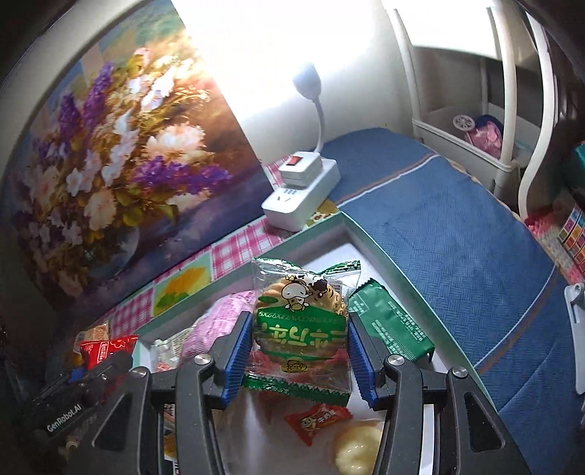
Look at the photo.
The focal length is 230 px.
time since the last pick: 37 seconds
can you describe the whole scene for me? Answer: a black gripper is holding a packet of round snacks above a tray with other packets in it. the tray sits on a pink checked cloth next to some dark blue fabric. there's a floral picture on the left, a white power strip behind the tray and white racks at the back.
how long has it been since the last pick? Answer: 37 seconds
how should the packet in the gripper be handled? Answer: grip it gently by the sides so the contents don't get crushed.
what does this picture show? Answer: a robot-style gripper holding a clear and green snack packet over a tray of other packaged items.
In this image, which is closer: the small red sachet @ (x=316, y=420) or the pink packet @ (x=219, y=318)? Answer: the small red sachet
